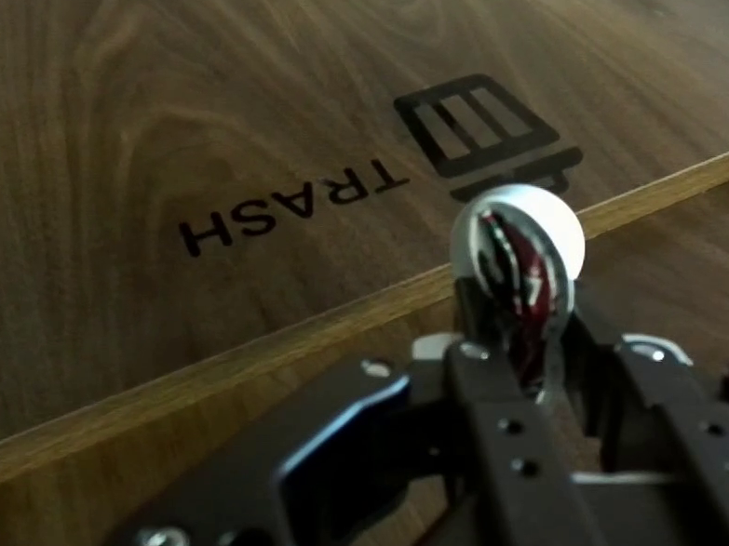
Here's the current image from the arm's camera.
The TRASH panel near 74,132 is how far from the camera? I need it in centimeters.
about 27.1cm

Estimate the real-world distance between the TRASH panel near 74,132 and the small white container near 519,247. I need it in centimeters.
about 19.9cm

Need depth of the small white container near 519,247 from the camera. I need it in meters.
about 0.145m

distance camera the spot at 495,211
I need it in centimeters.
about 14.8cm

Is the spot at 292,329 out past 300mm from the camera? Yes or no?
no

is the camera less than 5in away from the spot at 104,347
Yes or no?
no

